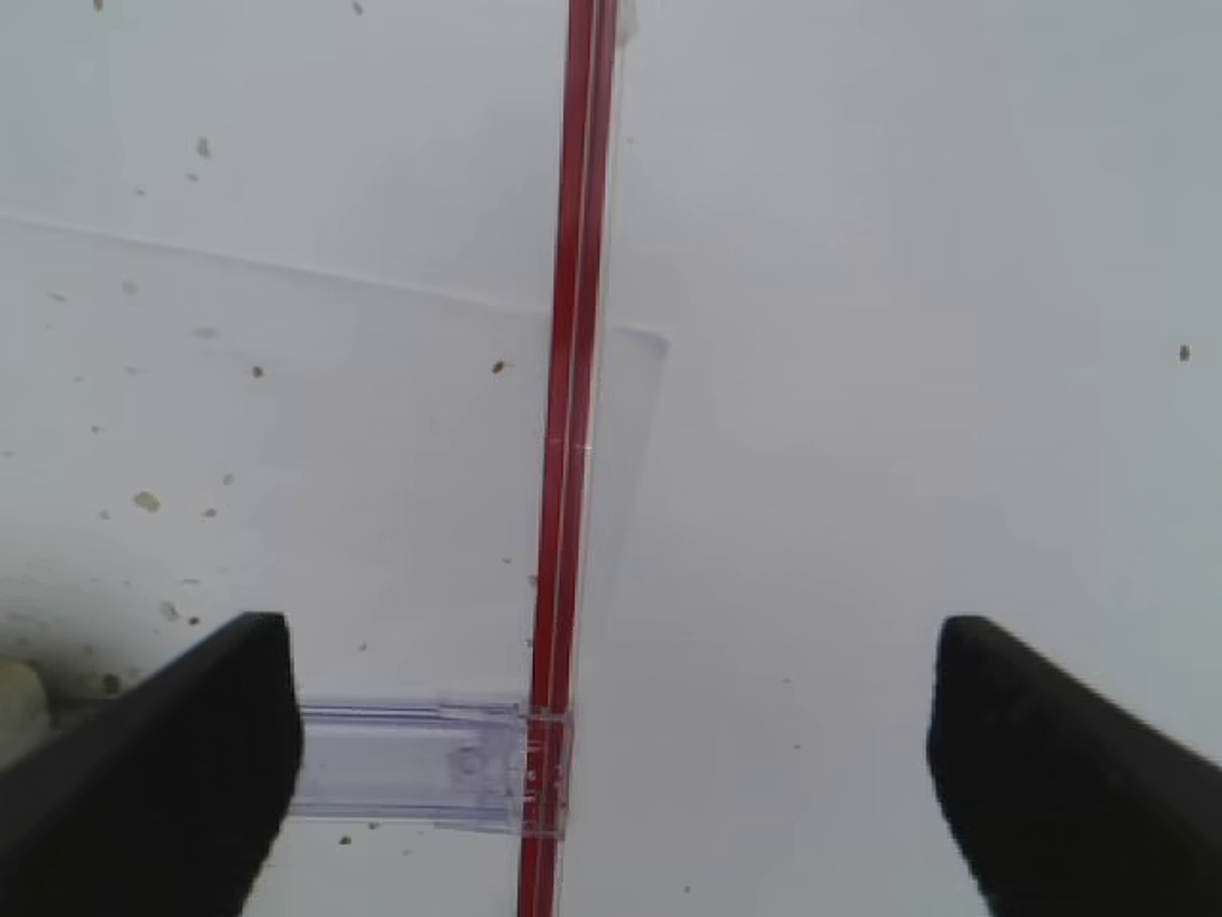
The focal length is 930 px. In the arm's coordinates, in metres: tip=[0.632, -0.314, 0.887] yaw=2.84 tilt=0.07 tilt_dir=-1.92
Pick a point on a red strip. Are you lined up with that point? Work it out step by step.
Red strip: pixel (600, 33)
Where the gripper would land: (610, 419)
Gap right in the image ≈ -0.002 m
Gap up in the image ≈ 0.088 m
Image right, in the arm's axes = (cos(yaw), sin(yaw)) = (cos(2.84), sin(2.84)) = (-0.955, 0.297)
Image up, in the arm's axes = (-sin(yaw), cos(yaw)) = (-0.297, -0.955)
Move = gap right · image right + gap up · image up = -0.002 · (-0.955, 0.297) + 0.088 · (-0.297, -0.955) = (-0.024, -0.085) m
Goal = tip + move = (0.632, -0.314) + (-0.024, -0.085) = (0.608, -0.399) m
Distance to move = √((-0.024)² + (-0.085)²) = 0.088 m
Lined up (within 0.02 m)? 0.088 ≥ 0.02, so no
